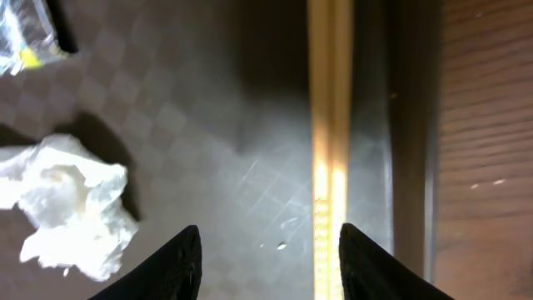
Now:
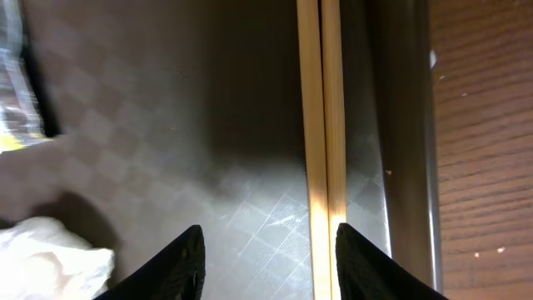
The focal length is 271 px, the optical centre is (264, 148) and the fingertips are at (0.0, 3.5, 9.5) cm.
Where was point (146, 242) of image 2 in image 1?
[157, 165]
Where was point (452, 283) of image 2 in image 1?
[447, 215]
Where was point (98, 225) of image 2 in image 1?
[113, 145]
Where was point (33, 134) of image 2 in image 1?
[50, 49]
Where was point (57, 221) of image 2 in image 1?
[75, 139]
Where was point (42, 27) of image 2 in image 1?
out of view
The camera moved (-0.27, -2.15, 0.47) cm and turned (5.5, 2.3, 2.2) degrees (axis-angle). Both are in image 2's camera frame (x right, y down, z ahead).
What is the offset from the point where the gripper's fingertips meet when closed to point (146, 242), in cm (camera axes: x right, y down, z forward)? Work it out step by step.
Same point in image 1: (157, 165)
Lens distortion: small
With the camera's turn undone = (157, 165) rotated by (-5.5, -2.3, -2.2) degrees = (144, 196)
Parallax in y = 196 - 242 = -46 px
Pixels from centre = 196 - 148 = 48 px
Depth = (focal length * move down - pixels from centre * move ahead) / parallax = (271 * (-2.15) - 48 * 0.47) / (-46) = (-582.65 - 22.56) / (-46) = -605.21 / (-46) = 13.2 cm
Right of the camera = (x - centre x) * depth / focal length = (146 - 264) * 13.2 / 271 = -5.7 cm
Down from the camera = (y - centre y) * depth / focal length = (242 - 148) * 13.2 / 271 = 4.6 cm
Offset = (right, down, depth) - fingertips = (-5.7, 4.6, 13.2) - (0.0, 3.5, 9.5) = (-5.7, 1.1, 3.7) cm
Between the fingers? no
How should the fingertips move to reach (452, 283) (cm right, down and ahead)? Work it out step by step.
Same point in image 1: (447, 215)
Lens distortion: small
With the camera's turn undone = (447, 215) rotated by (-5.5, -2.3, -2.2) degrees = (439, 234)
Parallax in y = 234 - 283 = -49 px
Pixels from centre = 234 - 148 = 86 px
Depth = (focal length * move down - pixels from centre * move ahead) / parallax = (271 * (-2.15) - 86 * 0.47) / (-49) = (-582.65 - 40.42) / (-49) = -623.07 / (-49) = 12.7 cm
Right of the camera: about 9.0 cm
Down from the camera: about 6.4 cm
Offset = (right, down, depth) - fingertips = (9.0, 6.4, 12.7) - (0.0, 3.5, 9.5) = (9.0, 2.9, 3.2) cm
Between the fingers? no
